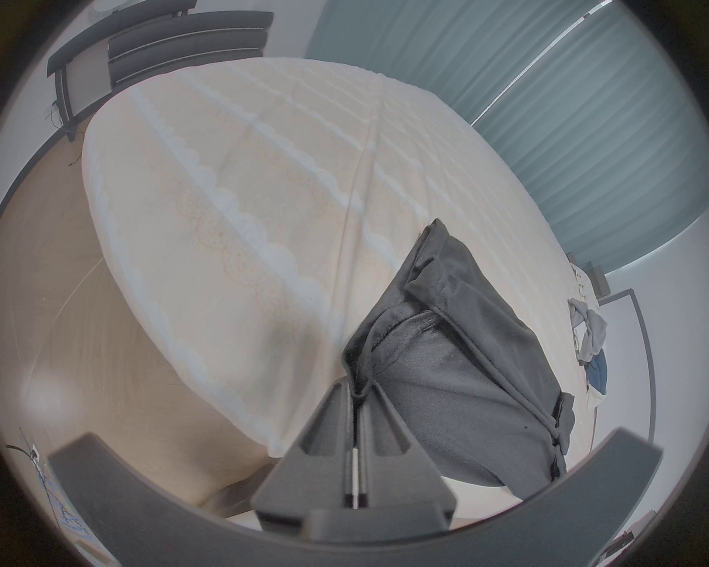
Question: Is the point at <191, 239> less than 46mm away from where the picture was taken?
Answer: Nope.

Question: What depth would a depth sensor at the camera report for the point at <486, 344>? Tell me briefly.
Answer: About 149mm.

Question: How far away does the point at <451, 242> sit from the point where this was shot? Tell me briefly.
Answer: It's about 170mm away.

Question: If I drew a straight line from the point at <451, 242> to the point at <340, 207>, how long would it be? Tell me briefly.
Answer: 111mm or so.

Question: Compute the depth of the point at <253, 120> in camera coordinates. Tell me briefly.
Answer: Roughly 134mm.

